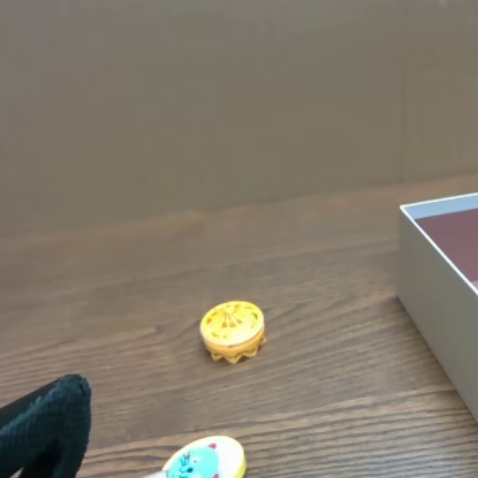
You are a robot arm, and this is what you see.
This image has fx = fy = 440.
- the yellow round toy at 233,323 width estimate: 4.9 centimetres.
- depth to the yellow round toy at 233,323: 34.8 centimetres.
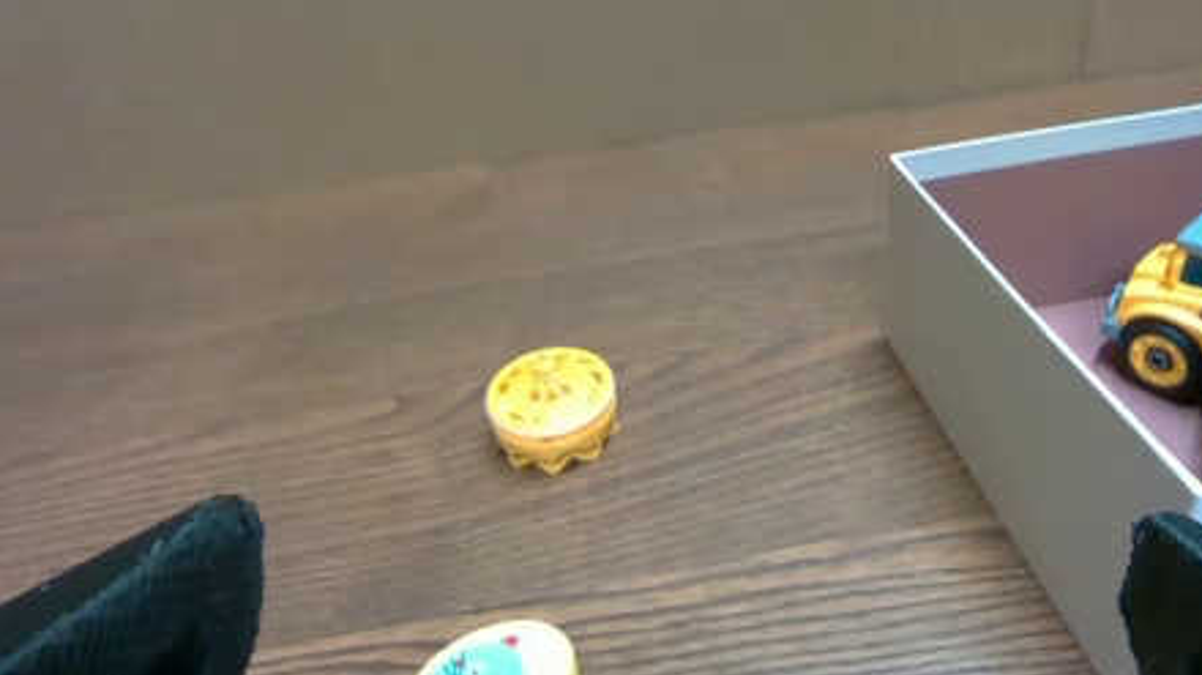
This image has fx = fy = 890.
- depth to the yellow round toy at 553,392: 34.8 centimetres.
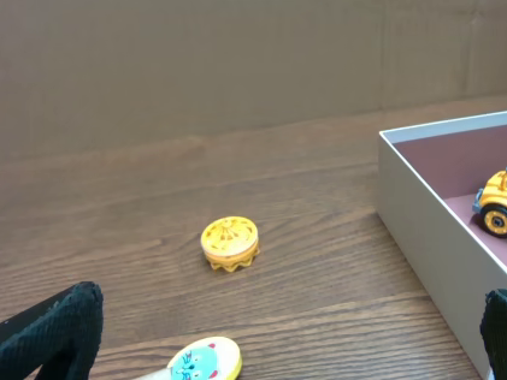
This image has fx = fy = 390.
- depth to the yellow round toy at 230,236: 34.8 centimetres.
